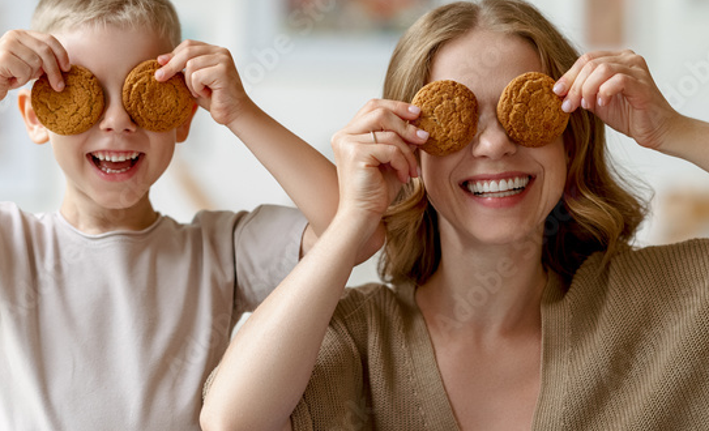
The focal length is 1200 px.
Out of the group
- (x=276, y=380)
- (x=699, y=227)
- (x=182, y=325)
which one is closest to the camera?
(x=276, y=380)

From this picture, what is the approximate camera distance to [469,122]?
4.83 feet

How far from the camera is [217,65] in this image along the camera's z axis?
1516mm

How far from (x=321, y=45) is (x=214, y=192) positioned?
1.94ft

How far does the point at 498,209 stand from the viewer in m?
1.51

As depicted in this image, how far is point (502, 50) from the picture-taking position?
5.17 feet

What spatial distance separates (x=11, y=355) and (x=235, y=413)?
38 centimetres

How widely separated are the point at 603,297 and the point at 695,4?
252 centimetres

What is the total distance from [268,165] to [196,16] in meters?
2.43

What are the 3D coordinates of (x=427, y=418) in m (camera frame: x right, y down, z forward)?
(0.09, 0.25, 1.48)

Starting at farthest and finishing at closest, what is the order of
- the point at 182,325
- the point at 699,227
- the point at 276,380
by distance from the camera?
the point at 699,227 → the point at 182,325 → the point at 276,380

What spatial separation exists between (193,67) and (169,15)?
176mm

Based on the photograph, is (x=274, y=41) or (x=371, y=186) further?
(x=274, y=41)

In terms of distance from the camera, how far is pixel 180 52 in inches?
59.1

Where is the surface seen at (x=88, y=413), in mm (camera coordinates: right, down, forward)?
(-334, 248, 1499)

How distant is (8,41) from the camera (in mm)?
1453

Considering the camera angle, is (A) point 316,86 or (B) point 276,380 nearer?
(B) point 276,380

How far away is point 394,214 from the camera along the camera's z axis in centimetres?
164

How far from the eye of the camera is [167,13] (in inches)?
64.6

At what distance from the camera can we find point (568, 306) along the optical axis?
1556mm

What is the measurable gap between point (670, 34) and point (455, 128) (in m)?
2.59

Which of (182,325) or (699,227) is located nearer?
(182,325)

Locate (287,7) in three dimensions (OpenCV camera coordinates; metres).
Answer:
(-0.21, -0.67, 3.90)
